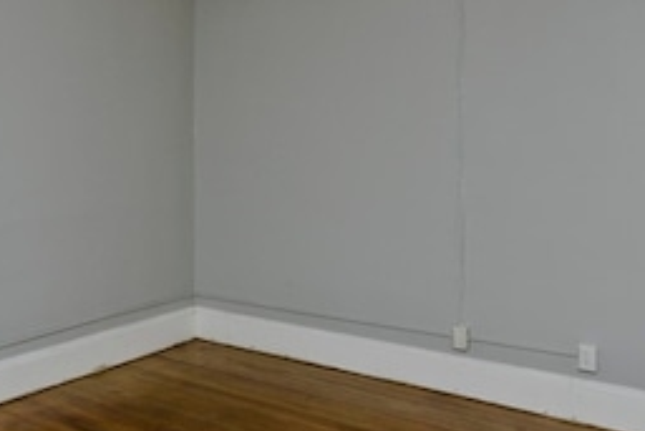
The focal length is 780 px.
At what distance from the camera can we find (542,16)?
420cm

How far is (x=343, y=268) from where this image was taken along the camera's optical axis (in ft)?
16.1

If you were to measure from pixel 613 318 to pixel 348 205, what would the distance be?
4.93 ft

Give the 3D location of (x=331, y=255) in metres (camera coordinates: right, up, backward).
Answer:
(0.03, -0.23, -4.94)

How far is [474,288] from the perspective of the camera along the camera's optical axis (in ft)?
14.8

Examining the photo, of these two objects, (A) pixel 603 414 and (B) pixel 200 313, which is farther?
(B) pixel 200 313

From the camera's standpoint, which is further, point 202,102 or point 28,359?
point 202,102

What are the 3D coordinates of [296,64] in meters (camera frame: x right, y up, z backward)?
(-0.18, 0.96, -4.91)

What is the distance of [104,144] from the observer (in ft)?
15.1

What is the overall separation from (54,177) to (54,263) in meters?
0.49

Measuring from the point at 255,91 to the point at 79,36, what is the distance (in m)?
1.24

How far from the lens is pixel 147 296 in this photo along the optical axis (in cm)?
504

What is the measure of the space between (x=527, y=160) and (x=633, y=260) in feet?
2.22

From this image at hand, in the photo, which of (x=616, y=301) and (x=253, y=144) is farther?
(x=253, y=144)

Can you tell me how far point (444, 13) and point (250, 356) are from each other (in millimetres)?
2394

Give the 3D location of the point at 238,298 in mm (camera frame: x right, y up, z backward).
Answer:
(-585, -546, -5299)

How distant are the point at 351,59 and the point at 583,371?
207 cm

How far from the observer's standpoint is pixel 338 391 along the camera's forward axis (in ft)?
14.8

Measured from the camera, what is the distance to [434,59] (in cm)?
449

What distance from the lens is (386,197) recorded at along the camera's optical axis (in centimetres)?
473

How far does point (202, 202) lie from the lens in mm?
5379
